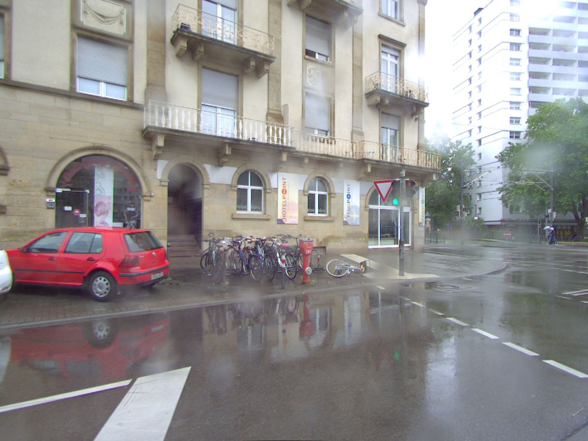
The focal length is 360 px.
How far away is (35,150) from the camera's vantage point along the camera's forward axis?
36.9 feet

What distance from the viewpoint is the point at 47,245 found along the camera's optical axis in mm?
7572

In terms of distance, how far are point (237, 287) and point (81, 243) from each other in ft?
12.3

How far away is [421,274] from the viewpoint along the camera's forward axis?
1155cm

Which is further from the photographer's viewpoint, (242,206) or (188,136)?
(242,206)

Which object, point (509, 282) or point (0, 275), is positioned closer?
point (0, 275)

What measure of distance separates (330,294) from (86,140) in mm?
12187

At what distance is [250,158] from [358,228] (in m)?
6.88

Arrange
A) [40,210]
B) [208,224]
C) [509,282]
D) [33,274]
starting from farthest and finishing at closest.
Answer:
[509,282], [208,224], [40,210], [33,274]

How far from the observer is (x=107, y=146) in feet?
40.5

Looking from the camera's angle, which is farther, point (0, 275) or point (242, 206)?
point (242, 206)

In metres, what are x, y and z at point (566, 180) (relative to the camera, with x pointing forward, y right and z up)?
(52.44, 38.96, 5.50)

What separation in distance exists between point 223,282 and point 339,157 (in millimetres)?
10271

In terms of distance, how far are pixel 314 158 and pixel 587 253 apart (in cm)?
2910

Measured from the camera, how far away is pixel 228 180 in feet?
48.7

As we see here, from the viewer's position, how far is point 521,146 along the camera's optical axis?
63089mm

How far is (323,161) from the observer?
17.6 metres

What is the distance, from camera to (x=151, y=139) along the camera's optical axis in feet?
42.2

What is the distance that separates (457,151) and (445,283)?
7245 cm

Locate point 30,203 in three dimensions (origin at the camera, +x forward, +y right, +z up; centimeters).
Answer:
(1116, -823, 53)

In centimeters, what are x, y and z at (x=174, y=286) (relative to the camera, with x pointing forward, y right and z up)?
(851, -282, -150)

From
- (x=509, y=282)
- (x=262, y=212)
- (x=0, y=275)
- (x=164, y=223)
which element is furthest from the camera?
(x=509, y=282)

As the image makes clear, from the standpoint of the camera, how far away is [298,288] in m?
9.14
